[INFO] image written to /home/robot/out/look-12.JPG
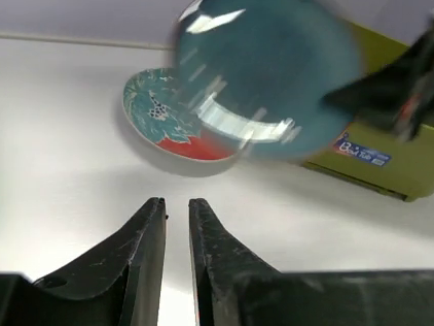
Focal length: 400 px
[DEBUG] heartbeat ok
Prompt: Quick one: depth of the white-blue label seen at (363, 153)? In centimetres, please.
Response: 64.2

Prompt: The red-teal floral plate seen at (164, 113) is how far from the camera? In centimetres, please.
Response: 63.3

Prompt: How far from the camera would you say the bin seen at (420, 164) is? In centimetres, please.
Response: 65.0

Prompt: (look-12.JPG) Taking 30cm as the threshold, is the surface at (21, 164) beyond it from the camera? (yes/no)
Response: Yes.

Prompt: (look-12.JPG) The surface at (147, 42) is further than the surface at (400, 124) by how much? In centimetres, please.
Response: 36.0

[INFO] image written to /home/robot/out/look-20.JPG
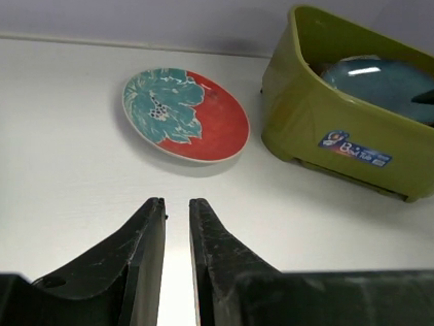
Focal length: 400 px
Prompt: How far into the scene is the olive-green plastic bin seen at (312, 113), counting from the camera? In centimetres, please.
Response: 60.0

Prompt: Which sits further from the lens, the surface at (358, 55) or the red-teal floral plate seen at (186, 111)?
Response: surface at (358, 55)

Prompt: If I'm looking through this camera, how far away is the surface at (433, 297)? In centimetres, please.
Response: 3.4

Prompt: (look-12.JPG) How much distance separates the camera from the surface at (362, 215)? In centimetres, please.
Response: 66.8

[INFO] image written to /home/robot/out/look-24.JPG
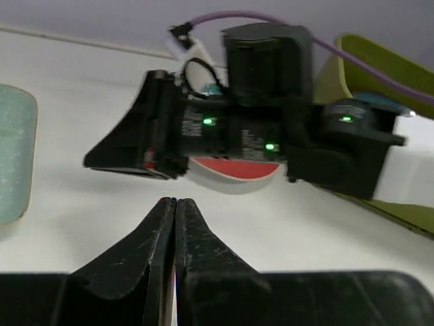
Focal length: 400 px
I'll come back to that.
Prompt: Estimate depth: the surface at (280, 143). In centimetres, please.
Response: 33.3

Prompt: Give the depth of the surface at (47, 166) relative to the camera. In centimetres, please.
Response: 49.0

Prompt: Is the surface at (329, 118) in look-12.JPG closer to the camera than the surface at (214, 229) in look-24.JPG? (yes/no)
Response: Yes.

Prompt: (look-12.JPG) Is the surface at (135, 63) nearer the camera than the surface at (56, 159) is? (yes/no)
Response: No.

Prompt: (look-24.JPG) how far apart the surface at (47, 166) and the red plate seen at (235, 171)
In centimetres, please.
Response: 26.3

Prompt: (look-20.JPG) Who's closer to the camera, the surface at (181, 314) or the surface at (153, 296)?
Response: surface at (153, 296)

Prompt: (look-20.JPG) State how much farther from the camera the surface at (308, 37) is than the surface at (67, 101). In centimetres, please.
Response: 19.2

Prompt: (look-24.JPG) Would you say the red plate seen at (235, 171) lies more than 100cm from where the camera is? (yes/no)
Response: No.

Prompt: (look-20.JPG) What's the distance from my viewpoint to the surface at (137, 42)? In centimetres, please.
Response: 75.9

